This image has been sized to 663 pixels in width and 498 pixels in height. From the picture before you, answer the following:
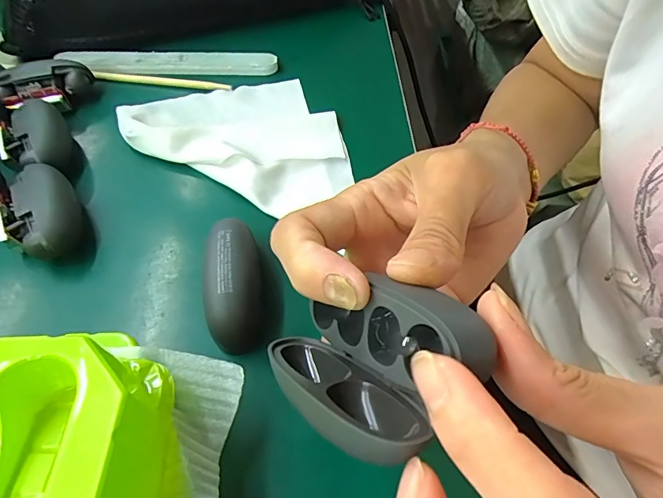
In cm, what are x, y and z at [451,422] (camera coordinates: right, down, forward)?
(2.6, 3.8, 9.5)

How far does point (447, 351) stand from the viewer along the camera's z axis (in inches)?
4.26

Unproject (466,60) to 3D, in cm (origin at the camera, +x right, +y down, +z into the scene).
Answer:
(50.0, -69.5, 162.2)

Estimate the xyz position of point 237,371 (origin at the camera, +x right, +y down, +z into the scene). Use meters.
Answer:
(-0.036, 0.048, 0.170)

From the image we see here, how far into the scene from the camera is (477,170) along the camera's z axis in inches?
6.36

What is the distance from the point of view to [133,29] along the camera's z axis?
1.132ft

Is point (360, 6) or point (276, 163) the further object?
point (360, 6)

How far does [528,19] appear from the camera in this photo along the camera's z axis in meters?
1.02

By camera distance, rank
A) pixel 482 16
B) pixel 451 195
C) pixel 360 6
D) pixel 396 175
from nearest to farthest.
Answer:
1. pixel 451 195
2. pixel 396 175
3. pixel 360 6
4. pixel 482 16

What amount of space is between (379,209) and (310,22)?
27.5 centimetres

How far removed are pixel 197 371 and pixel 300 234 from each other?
73mm

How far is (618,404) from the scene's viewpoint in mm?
114

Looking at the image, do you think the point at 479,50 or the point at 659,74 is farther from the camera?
the point at 479,50

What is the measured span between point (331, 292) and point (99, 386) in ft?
0.25

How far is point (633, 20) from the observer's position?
0.21 metres

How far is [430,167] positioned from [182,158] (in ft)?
0.57

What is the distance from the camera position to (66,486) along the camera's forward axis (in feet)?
0.38

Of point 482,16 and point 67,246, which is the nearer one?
point 67,246

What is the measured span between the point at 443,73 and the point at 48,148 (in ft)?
5.22

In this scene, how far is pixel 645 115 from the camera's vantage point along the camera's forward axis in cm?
21.8

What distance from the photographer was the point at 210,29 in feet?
1.19

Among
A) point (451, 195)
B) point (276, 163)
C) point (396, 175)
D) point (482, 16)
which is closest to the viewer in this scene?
point (451, 195)

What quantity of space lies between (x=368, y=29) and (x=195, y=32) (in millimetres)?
147
